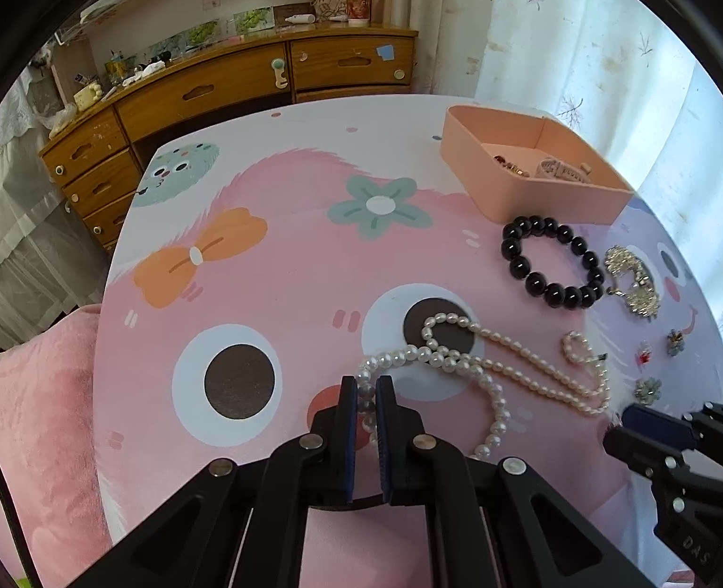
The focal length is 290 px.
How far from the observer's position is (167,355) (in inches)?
5.70

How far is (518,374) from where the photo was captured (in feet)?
0.458

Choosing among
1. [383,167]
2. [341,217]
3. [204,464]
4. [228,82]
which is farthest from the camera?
[228,82]

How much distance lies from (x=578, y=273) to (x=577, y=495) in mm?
160

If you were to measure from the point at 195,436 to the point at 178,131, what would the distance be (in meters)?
0.857

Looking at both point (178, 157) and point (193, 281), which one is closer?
point (193, 281)

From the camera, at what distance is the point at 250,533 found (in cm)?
4.1

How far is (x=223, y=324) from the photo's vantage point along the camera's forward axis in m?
0.156

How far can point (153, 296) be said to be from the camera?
0.167 m

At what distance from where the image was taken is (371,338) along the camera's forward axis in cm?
15.4

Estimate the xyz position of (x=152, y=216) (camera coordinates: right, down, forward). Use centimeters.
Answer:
(-19.2, -7.5, 21.1)

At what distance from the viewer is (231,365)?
0.144m

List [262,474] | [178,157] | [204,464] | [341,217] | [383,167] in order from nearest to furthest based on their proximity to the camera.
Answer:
1. [262,474]
2. [204,464]
3. [341,217]
4. [383,167]
5. [178,157]

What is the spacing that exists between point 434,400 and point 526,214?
0.161m

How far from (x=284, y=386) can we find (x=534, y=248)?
0.197 m

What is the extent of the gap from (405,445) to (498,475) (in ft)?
0.093

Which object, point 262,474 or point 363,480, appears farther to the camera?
point 363,480

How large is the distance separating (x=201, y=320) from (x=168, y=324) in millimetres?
27

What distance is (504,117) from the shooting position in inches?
9.53

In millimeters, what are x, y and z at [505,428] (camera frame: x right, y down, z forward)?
(74, 67, 124)

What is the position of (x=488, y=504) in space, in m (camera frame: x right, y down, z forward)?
(0.034, 0.055, 0.057)

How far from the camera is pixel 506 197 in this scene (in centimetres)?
18.2

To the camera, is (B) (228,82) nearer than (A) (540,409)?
No
